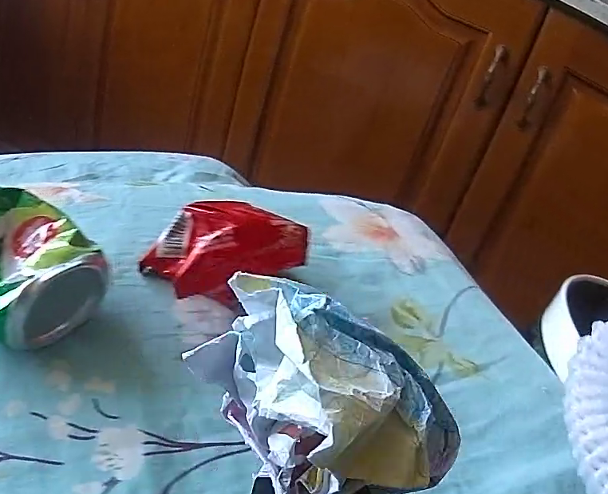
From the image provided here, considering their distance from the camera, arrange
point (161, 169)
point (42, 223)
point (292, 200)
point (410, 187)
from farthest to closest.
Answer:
point (410, 187) → point (161, 169) → point (292, 200) → point (42, 223)

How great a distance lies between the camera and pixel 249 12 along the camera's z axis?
0.835m

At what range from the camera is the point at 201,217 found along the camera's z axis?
0.267 m

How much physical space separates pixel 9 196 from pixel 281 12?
0.708 meters

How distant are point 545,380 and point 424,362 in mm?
85

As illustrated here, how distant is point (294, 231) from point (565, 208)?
0.630 m

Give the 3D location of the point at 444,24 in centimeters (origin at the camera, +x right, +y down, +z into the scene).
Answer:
(20.9, -35.7, 70.2)

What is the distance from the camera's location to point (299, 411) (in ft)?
0.297

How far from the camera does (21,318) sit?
7.35 inches

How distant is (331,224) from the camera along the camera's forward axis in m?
0.368

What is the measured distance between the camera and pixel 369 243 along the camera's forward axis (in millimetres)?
359

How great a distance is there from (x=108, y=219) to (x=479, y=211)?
640mm

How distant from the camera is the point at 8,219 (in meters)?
0.223

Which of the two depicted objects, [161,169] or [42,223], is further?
[161,169]

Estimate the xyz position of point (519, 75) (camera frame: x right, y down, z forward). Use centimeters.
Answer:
(31.9, -27.7, 68.1)

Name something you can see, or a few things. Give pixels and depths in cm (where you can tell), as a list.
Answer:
- crushed green can (20, 279): 19.5 cm
- trash bin (574, 307)
- crumpled wrapper (335, 395): 9.0 cm
- red packet (227, 247): 24.9 cm

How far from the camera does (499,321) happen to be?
0.317 meters

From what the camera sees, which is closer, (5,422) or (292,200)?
(5,422)
